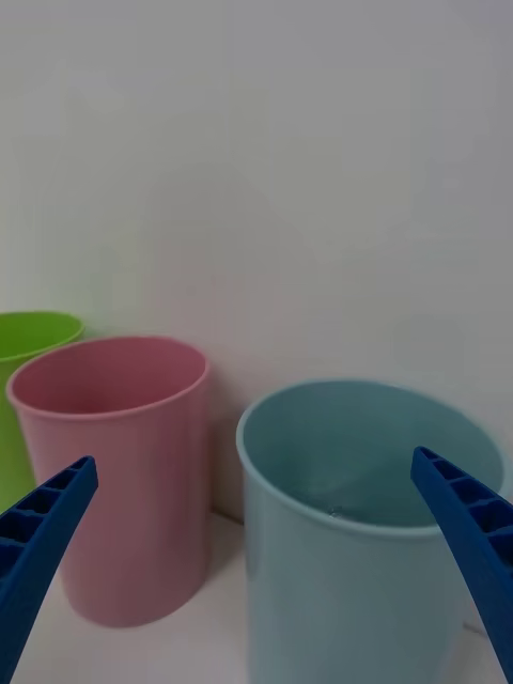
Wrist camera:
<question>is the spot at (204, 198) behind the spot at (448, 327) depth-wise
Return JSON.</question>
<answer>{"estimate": true}</answer>
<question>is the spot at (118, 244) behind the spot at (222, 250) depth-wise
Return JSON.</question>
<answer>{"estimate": true}</answer>
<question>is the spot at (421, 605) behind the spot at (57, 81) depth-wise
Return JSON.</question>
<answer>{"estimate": false}</answer>
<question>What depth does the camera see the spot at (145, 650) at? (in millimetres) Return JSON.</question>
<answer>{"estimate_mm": 355}</answer>
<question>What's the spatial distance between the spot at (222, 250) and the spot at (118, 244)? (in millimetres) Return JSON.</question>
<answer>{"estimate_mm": 131}</answer>
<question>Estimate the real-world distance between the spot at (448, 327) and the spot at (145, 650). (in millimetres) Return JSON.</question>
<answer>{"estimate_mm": 365}</answer>
